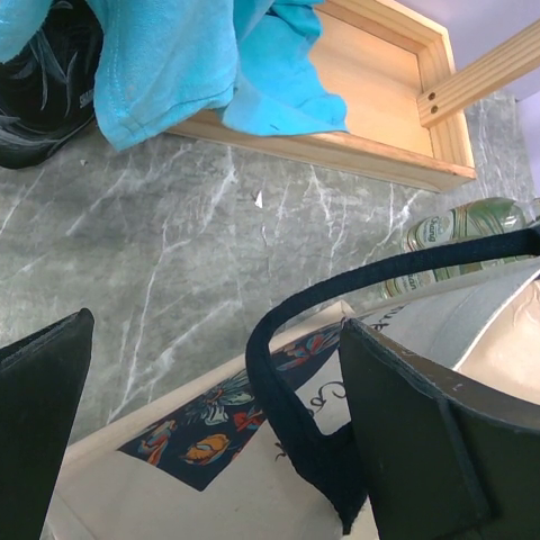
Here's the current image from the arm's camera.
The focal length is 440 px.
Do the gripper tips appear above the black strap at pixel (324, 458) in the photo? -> Yes
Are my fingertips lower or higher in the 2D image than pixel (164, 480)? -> Higher
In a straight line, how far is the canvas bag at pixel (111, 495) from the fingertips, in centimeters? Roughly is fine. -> ~16 centimeters
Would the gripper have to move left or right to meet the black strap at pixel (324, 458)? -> Right
